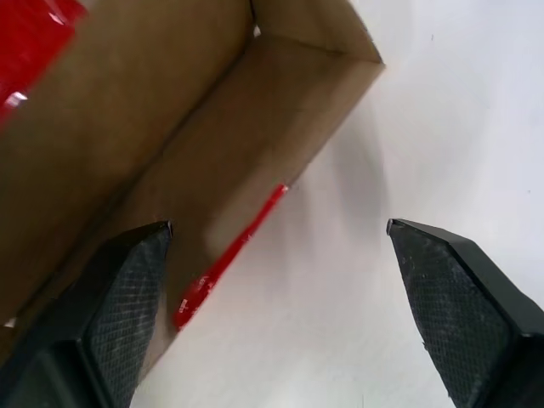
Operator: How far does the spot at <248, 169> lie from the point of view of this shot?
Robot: That's 10.3 centimeters.
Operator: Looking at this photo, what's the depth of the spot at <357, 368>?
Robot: Depth: 11.9 centimeters.
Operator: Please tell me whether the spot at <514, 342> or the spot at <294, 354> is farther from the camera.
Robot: That's the spot at <294, 354>.
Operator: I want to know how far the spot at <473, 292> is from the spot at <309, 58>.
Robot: Around 8.7 centimeters.
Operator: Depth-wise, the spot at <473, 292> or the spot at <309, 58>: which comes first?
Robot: That would be the spot at <473, 292>.
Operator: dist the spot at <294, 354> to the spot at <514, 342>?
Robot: I get 7.5 centimeters.
